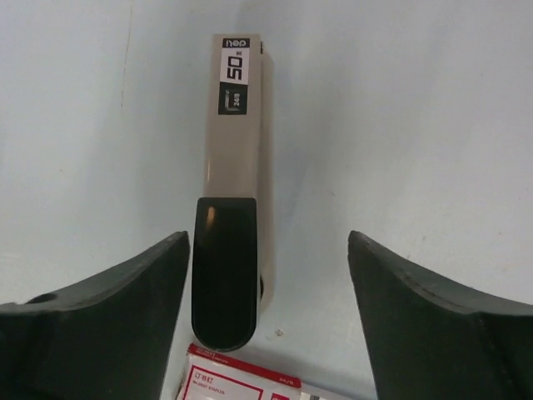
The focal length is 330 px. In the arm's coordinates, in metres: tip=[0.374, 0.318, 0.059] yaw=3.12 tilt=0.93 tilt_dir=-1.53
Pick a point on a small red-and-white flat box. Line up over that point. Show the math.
Small red-and-white flat box: pixel (242, 379)
Spot straight below the gripper: (267, 239)
Gap right in the image ≈ -0.017 m
Gap up in the image ≈ -0.078 m
Image right, in the arm's axes = (cos(yaw), sin(yaw)) = (cos(3.12), sin(3.12)) = (-1.000, 0.022)
Image up, in the arm's axes = (-sin(yaw), cos(yaw)) = (-0.022, -1.000)
Move = gap right × image right + gap up × image up = -0.017 × (-1.000, 0.022) + (-0.078) × (-0.022, -1.000) = (0.019, 0.078) m
Goal = tip + move = (0.374, 0.318) + (0.019, 0.078) = (0.393, 0.396) m
Distance to move = √(0.019² + 0.078²) = 0.080 m
Already lined up (within 0.02 m)? 0.080 ≥ 0.02, so no
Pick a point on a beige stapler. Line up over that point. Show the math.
Beige stapler: pixel (235, 142)
Spot straight below the gripper: (267, 239)
Gap right in the image ≈ -0.013 m
Gap up in the image ≈ 0.043 m
Image right, in the arm's axes = (cos(yaw), sin(yaw)) = (cos(3.12), sin(3.12)) = (-1.000, 0.022)
Image up, in the arm's axes = (-sin(yaw), cos(yaw)) = (-0.022, -1.000)
Move = gap right × image right + gap up × image up = -0.013 × (-1.000, 0.022) + 0.043 × (-0.022, -1.000) = (0.012, -0.043) m
Goal = tip + move = (0.374, 0.318) + (0.012, -0.043) = (0.386, 0.275) m
Distance to move = √(0.012² + (-0.043)²) = 0.045 m
Already lined up (within 0.02 m)? 0.045 ≥ 0.02, so no
